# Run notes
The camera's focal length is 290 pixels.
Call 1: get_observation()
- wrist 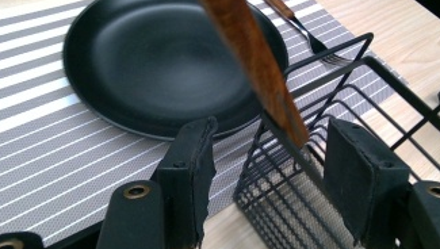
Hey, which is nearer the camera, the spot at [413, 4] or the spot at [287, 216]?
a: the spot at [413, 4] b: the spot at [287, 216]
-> b
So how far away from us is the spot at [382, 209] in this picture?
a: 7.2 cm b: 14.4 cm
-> a
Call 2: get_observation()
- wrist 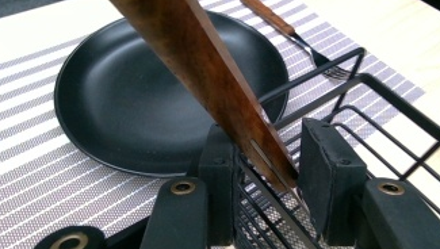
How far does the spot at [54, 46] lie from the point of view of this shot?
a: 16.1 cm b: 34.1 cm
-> b
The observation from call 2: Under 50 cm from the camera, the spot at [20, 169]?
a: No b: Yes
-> b
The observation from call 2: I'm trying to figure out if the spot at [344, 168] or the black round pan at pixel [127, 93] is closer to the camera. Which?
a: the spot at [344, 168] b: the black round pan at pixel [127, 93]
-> a
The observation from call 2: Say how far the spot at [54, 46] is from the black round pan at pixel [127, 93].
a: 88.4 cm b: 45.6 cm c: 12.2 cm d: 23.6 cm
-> c
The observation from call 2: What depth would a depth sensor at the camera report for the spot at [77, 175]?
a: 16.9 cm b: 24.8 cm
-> b
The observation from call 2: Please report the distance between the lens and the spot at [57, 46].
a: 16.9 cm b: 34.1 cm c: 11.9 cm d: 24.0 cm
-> b
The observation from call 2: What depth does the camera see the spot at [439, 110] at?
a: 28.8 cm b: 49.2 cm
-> a
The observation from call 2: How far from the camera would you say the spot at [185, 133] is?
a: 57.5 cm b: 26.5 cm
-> b
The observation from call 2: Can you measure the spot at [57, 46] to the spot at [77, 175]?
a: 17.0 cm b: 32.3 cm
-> a
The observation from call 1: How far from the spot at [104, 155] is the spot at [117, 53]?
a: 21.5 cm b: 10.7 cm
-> b
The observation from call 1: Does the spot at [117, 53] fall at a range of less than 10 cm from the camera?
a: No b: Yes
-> a
